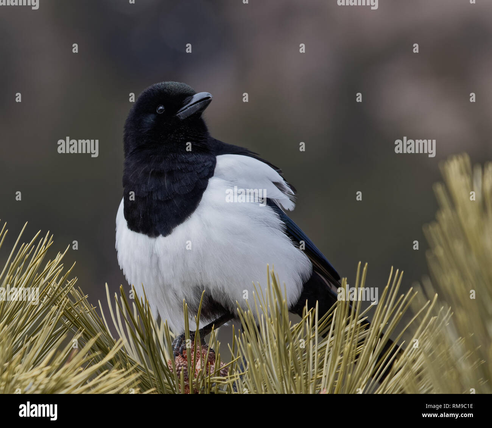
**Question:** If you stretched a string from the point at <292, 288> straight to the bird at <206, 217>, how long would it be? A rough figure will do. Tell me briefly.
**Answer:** They're about 95 millimetres apart.

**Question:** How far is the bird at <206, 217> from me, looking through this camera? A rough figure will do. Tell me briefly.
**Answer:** About 641 millimetres from the camera.

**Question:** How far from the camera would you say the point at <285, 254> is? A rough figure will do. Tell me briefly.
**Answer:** About 689 millimetres from the camera.

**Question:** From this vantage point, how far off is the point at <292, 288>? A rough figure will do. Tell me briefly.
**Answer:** I'd say 686 millimetres.

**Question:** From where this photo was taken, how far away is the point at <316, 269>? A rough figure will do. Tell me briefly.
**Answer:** I'd estimate 709 millimetres.

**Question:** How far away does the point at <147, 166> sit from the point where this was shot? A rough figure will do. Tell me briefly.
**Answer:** Its depth is about 676 millimetres.

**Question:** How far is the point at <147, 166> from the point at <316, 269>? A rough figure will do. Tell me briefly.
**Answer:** ~157 millimetres

